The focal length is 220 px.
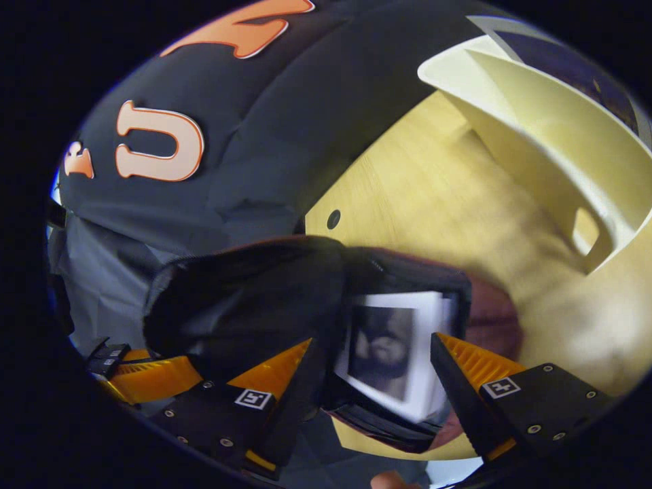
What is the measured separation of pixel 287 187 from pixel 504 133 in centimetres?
55.3

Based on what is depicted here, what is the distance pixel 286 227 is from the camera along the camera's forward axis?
758 millimetres

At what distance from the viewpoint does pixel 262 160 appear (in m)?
0.487

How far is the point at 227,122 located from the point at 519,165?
1.640ft

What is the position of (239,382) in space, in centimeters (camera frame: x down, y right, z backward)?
(7.6, -4.8, -8.2)

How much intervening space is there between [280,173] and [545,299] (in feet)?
1.976

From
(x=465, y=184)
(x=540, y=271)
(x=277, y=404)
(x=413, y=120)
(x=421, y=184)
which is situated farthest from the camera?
(x=413, y=120)

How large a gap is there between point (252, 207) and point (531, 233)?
26.95 inches

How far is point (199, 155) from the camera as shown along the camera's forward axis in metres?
0.426

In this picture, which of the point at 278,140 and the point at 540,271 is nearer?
the point at 540,271

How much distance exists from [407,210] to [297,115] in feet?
1.043

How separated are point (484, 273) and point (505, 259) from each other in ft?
0.113

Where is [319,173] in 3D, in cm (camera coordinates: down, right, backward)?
(-21.7, -2.3, -56.5)

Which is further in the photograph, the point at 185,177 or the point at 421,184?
the point at 185,177

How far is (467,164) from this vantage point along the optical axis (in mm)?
264

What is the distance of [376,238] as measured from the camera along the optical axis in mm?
409

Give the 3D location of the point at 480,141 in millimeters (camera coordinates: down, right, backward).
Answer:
(-193, 235, -245)

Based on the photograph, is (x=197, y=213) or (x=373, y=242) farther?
(x=197, y=213)

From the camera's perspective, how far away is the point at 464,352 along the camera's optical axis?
9.1 centimetres

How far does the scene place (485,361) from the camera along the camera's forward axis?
0.075 m

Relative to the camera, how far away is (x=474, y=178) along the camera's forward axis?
0.250m

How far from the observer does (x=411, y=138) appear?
0.392 m

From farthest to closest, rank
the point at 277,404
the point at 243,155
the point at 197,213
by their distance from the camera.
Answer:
the point at 197,213, the point at 243,155, the point at 277,404
